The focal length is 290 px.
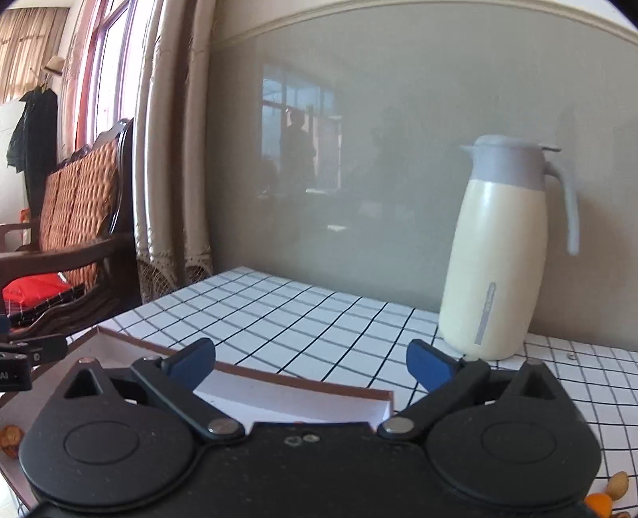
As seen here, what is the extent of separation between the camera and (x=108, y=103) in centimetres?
135.4

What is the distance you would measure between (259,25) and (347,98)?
0.319 m

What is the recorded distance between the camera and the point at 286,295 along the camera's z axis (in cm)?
51.9

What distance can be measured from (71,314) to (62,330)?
5.5 centimetres

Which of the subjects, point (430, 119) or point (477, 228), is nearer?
point (477, 228)

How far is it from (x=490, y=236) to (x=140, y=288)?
759 millimetres

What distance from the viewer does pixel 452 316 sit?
353 mm

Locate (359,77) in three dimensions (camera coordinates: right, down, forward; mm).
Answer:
(83, -340, 440)

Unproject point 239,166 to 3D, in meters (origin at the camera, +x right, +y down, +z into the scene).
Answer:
(-0.164, -0.233, 0.623)

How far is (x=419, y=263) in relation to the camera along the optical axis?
0.476m

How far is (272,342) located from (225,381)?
12.8cm

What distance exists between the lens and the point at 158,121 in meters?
0.528

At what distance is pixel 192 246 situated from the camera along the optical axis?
0.643 meters

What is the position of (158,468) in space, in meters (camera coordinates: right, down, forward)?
(-0.028, 0.036, 0.039)

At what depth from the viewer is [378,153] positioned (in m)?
0.466

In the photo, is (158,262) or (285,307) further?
(158,262)

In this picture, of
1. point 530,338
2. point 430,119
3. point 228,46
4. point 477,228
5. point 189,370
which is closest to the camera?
point 189,370

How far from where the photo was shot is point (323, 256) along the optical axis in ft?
1.869

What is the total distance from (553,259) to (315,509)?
0.494m

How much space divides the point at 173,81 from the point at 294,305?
56.5 centimetres

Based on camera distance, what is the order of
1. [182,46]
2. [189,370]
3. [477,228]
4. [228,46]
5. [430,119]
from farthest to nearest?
[228,46]
[182,46]
[430,119]
[477,228]
[189,370]

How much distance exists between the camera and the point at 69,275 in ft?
2.815

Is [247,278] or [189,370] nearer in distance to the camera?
[189,370]
